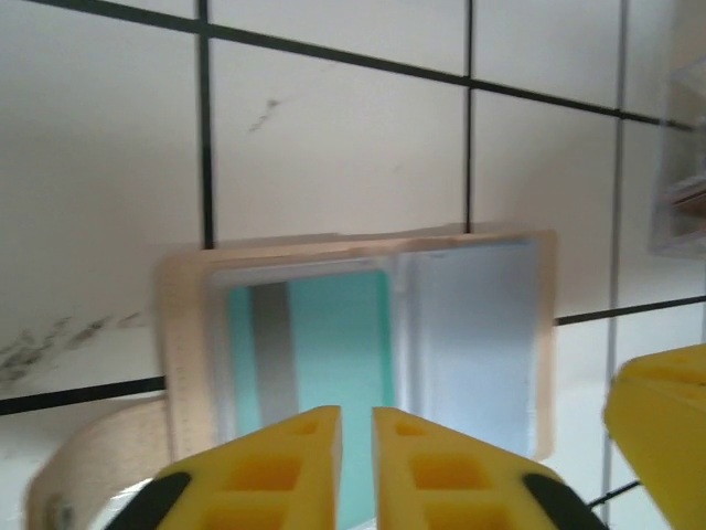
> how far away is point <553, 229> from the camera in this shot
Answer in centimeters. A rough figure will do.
20
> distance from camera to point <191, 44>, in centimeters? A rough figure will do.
12
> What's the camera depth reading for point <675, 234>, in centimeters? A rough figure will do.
23
